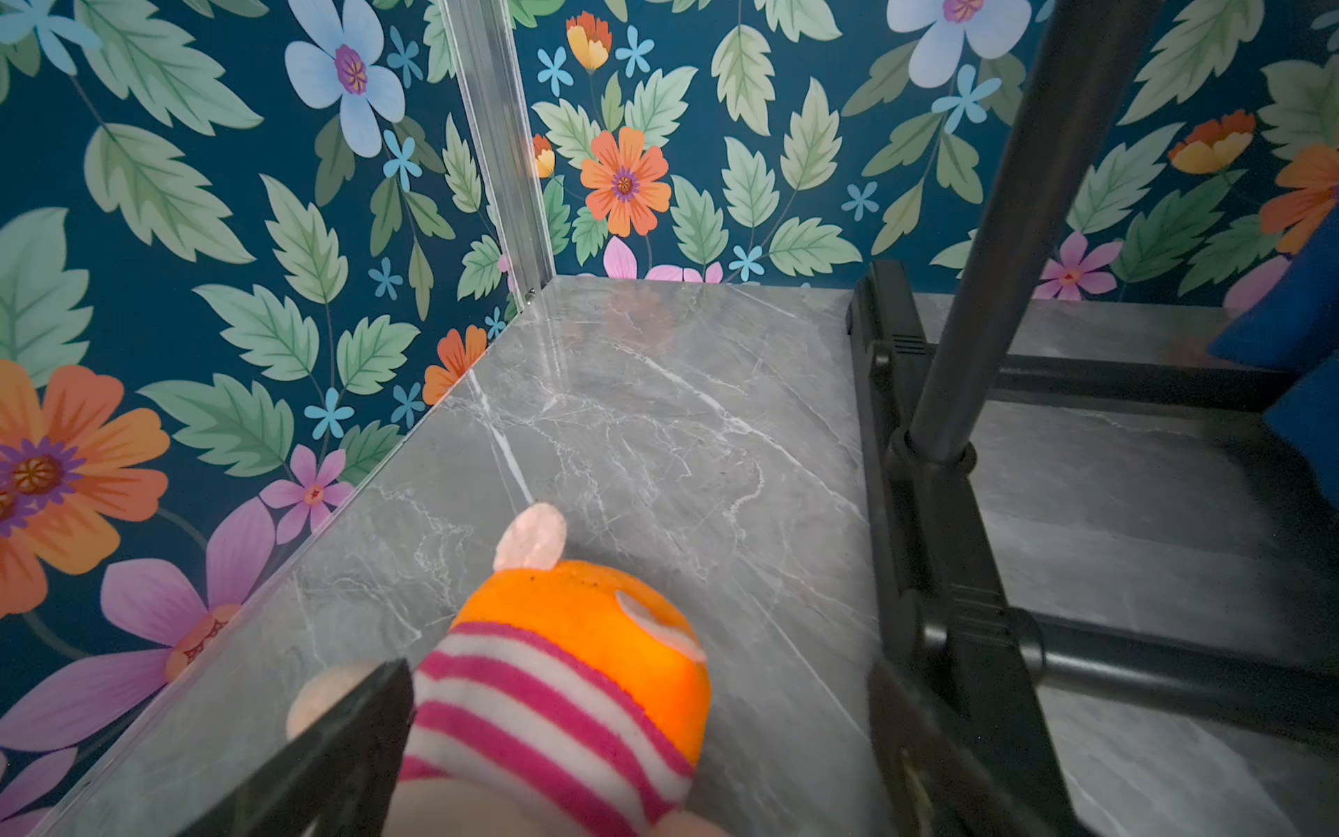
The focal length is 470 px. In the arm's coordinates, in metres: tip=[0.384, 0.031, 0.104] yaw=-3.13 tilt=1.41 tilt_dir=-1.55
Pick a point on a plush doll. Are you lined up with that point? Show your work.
Plush doll: at (565, 684)
Where the gripper would land if lowered vertically: (656, 756)
Error right in the image ≈ -0.022 m
Error up in the image ≈ 0.010 m
Image right, in the arm's axes = (cos(yaw), sin(yaw)) = (cos(-3.13), sin(-3.13)) = (-1.000, -0.012)
Image up, in the arm's axes = (-sin(yaw), cos(yaw)) = (0.012, -1.000)
Move = error right * image right + error up * image up = -0.022 * (-1.000, -0.012) + 0.010 * (0.012, -1.000) = (0.022, -0.010) m
Goal = tip + move = (0.384, 0.031) + (0.022, -0.010) = (0.406, 0.021) m
Distance to move = sqrt(0.022^2 + (-0.010)^2) = 0.024 m
Lined up (within 0.02 m)? 0.024 >= 0.02, so no
